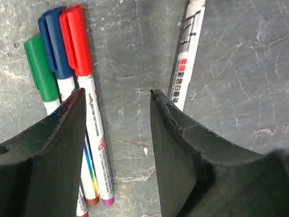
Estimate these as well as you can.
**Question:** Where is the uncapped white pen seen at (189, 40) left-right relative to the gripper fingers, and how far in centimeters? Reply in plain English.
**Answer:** It comes to 4.3 cm right.

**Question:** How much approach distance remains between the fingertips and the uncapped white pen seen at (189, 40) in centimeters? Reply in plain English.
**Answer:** 3.9 cm.

